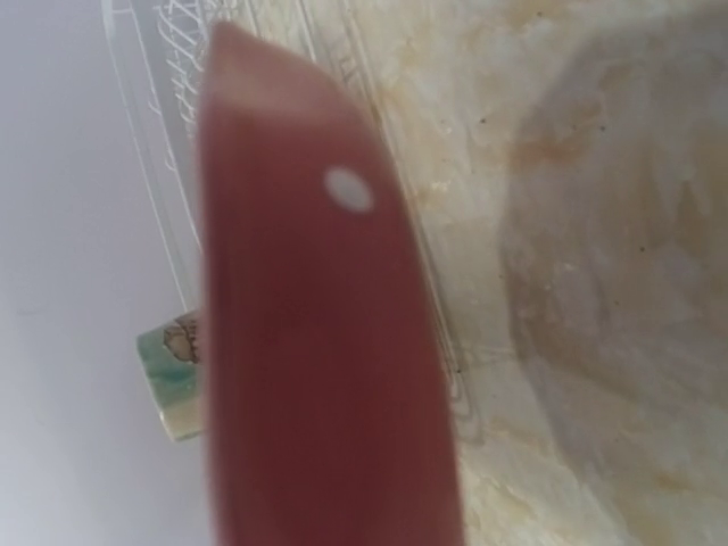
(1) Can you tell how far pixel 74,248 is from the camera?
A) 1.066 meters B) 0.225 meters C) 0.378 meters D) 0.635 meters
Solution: D
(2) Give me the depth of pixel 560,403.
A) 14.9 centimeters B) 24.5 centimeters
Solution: B
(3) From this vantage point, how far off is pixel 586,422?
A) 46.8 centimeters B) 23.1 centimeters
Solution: B
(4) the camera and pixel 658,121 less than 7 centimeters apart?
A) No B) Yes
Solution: A
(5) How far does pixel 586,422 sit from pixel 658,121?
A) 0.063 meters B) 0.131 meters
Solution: B
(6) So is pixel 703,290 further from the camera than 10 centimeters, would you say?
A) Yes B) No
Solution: A
